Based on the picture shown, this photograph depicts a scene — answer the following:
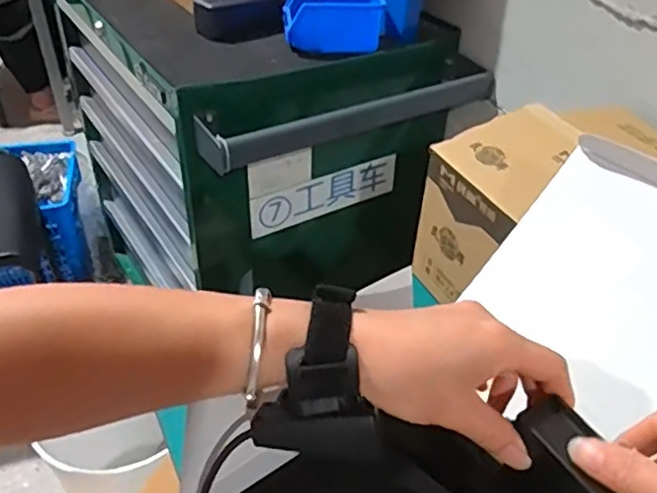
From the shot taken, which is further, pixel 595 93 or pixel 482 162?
pixel 595 93

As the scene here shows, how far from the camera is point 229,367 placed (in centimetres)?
31.2

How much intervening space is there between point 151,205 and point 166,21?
58.1 centimetres

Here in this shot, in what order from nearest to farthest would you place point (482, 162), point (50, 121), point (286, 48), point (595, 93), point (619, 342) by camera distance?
point (619, 342), point (482, 162), point (595, 93), point (286, 48), point (50, 121)

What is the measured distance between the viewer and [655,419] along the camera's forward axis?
1.074 ft

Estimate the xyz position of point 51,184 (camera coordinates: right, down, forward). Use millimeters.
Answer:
(-752, -168, 1758)

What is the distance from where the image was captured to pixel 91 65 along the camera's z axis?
51.33 inches

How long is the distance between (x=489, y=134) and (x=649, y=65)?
0.229 meters

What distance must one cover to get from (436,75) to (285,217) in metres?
0.330

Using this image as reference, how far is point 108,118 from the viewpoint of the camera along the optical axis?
141.1 centimetres

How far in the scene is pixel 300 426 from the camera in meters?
0.349

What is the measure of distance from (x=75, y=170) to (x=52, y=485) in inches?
32.77

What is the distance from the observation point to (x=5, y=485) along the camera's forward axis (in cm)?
135.9

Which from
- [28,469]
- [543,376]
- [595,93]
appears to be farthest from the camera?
[28,469]

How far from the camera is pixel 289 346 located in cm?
31.5

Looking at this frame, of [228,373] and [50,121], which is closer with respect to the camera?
[228,373]

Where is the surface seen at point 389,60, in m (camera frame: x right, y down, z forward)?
(0.093, -0.278, 0.953)

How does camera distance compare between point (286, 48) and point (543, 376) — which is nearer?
point (543, 376)

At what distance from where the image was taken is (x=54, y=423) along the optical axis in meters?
0.325

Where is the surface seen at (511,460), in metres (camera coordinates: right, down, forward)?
(0.101, 0.118, 0.347)

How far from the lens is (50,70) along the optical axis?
7.601 ft

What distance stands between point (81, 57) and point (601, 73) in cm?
99.4

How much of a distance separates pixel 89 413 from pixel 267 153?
532 millimetres
